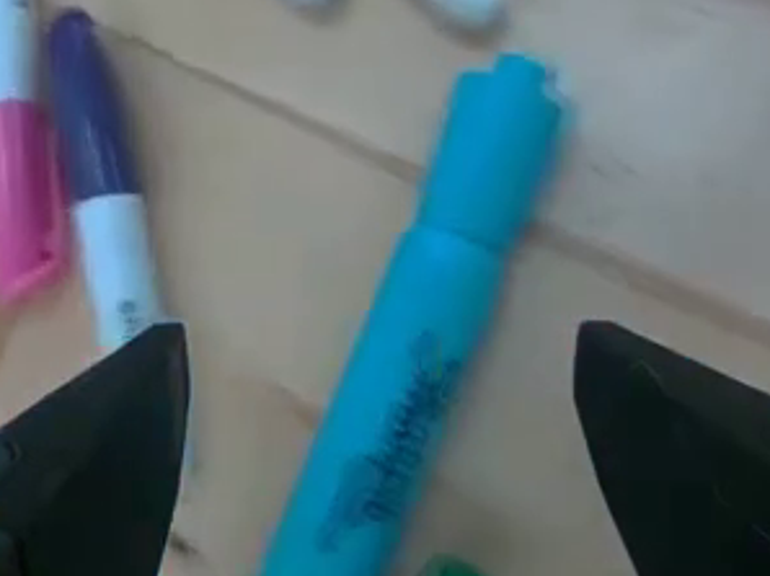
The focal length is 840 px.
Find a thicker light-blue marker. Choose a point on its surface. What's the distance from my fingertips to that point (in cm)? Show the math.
Where the fingertips would meet: at (379, 349), depth ≈ 10.9 cm
Thicker light-blue marker: at (419, 406), depth ≈ 12.1 cm
Forward = object depth − fingertip depth = 12.1 − 10.9 = 1.2 cm
Right of the fingertips ≈ 0.7 cm
Down from the fingertips ≈ 1.0 cm
Straight-line distance = √(forward² + right² + down²) = √(1.2² + 0.7² + 1.0²) = 1.7 cm
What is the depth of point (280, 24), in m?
0.15
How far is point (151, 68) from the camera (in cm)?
16.1
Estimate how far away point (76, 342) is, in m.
0.16
